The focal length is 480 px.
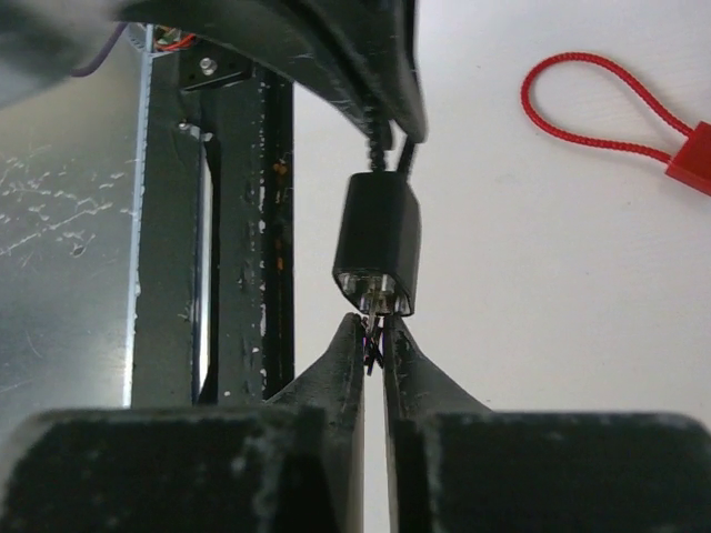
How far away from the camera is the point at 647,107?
29.6 centimetres

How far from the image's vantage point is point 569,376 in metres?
0.282

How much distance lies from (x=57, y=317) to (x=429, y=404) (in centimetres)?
44.7

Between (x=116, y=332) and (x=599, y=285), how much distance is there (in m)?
0.371

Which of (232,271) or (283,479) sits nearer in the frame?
(283,479)

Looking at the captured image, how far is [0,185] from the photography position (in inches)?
19.46

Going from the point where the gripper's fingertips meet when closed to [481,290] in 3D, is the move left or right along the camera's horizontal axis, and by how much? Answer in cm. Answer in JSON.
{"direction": "right", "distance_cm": 7.7}

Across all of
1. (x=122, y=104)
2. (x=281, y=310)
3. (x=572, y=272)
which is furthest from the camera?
(x=122, y=104)

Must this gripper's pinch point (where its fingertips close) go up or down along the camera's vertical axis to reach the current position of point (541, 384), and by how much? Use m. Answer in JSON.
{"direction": "down", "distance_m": 0.054}

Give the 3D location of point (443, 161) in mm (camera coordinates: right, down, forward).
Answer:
(63, -75, 339)

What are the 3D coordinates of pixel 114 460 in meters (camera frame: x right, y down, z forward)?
(-0.017, 0.013, 0.033)

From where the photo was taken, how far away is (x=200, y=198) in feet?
1.323

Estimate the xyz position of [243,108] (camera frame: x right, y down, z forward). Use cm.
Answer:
(-9.4, -13.4, 40.8)

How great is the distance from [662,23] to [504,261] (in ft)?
0.618

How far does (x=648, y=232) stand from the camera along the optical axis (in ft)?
0.925

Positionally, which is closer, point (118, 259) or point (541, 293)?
point (541, 293)

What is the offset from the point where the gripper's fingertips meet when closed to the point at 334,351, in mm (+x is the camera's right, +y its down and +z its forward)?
(-11, 2, -38)

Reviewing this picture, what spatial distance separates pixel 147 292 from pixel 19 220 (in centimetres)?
18.4

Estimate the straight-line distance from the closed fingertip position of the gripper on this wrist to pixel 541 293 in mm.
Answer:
186

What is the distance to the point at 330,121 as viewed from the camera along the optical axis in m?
0.379

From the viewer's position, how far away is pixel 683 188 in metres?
0.280

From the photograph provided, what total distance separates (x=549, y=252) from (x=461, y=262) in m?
0.056

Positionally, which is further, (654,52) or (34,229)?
(34,229)

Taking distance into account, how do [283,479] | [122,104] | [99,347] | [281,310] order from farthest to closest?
[122,104] → [99,347] → [281,310] → [283,479]

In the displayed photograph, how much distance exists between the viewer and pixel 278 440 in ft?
0.120

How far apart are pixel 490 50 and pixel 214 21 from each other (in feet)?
0.967

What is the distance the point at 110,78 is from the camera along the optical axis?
471 millimetres
